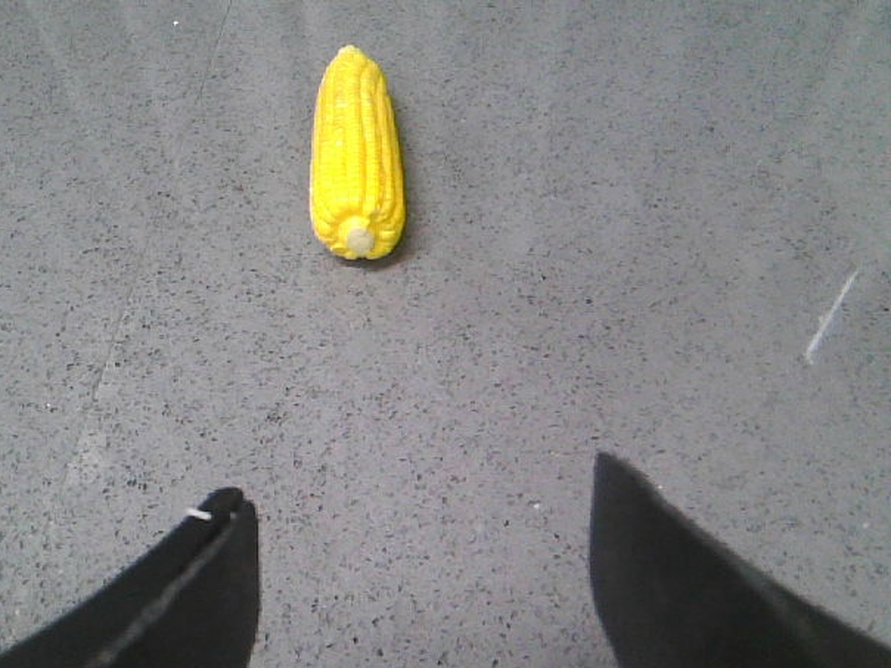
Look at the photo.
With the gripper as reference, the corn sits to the left.
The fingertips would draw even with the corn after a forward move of 259 mm.
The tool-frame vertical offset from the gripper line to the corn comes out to 6 mm up.
